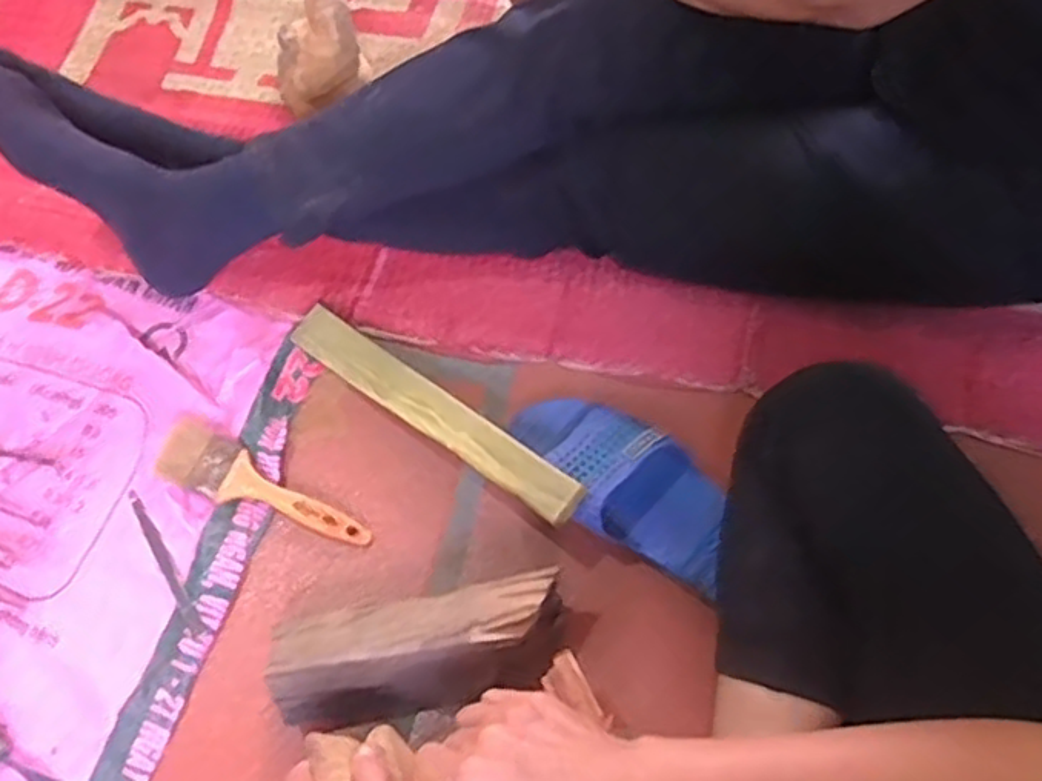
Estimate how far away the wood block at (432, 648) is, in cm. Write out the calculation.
Opposite edges: (266, 683), (564, 623)
Actual span ≈ 20.5 cm
Span in pixels = √((564 - 266)² + (683 - 623)²) = 304 px
Focal length ≈ 880 px
Depth = focal length · actual span / span in pixels = 880 · 20.5 / 304 = 59.3 cm
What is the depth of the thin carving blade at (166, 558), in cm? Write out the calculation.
Opposite edges: (130, 492), (199, 635)
Actual span ≈ 11.9 cm
Span in pixels = √((199 - 130)² + (635 - 492)²) = 159 px
Depth = focal length · actual span / span in pixels = 880 · 11.9 / 159 = 65.9 cm
